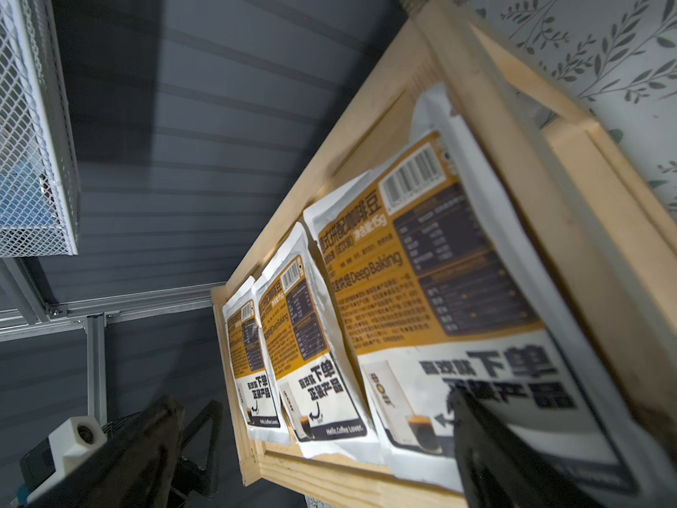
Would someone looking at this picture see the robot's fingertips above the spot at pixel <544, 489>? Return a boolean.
true
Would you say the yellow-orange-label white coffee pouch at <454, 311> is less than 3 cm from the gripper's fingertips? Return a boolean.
false
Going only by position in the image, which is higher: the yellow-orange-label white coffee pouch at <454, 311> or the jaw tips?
the yellow-orange-label white coffee pouch at <454, 311>
